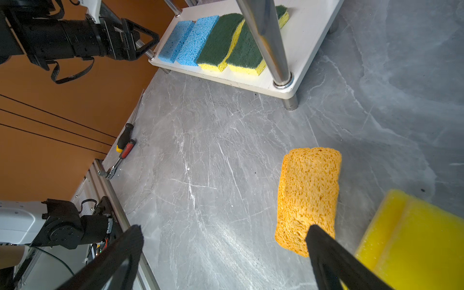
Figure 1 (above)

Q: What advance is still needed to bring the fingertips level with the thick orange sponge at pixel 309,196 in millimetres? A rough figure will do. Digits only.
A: 71
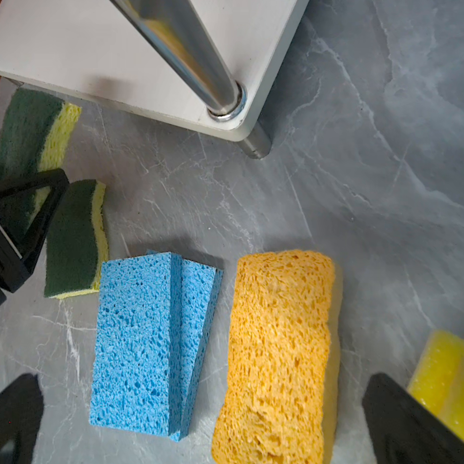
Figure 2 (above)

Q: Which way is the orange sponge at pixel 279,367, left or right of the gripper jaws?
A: right
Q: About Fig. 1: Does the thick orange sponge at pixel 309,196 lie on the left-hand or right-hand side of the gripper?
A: right
